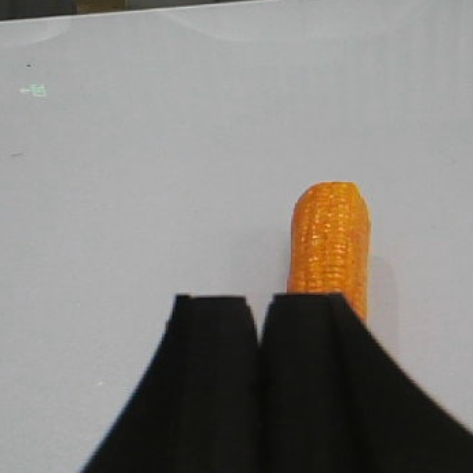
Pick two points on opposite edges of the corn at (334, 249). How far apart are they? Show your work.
Actual size: about 4.1 cm
Edge pixels: (292, 247), (370, 251)
Apparent size = sqrt((370 - 292)^2 + (251 - 247)^2) = 78 px
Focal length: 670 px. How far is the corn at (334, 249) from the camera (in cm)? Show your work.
Distance = focal length * actual size / apparent size = 670 * 4.1 / 78 = 35.2 cm
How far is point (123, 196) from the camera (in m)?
0.48
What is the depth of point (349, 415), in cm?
8.5
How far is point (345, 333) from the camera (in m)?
0.10
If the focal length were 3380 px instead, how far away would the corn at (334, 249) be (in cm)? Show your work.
Distance = focal length * actual size / apparent size = 3380 * 4.1 / 78 = 177.7 cm
